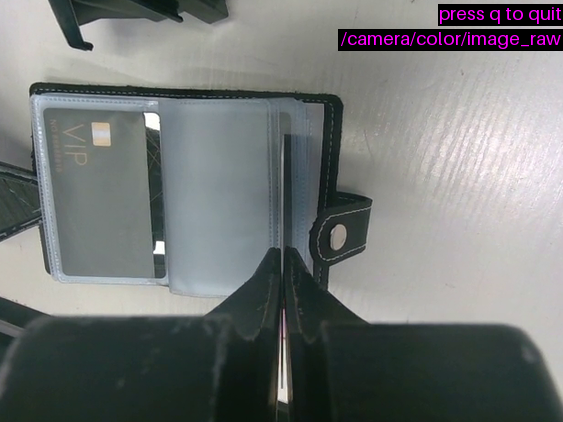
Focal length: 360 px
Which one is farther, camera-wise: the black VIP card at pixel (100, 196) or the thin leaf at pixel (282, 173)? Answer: the black VIP card
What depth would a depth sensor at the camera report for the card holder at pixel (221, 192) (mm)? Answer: around 162 millimetres
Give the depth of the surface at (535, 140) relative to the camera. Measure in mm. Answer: around 136 millimetres
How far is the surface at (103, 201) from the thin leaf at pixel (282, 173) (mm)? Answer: around 93 millimetres
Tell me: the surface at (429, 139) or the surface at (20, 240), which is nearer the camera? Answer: the surface at (429, 139)
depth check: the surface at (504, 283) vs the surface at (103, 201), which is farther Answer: the surface at (103, 201)
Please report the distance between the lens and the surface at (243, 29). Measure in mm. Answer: around 155 millimetres
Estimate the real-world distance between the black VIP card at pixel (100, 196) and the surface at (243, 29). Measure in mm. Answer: around 104 millimetres
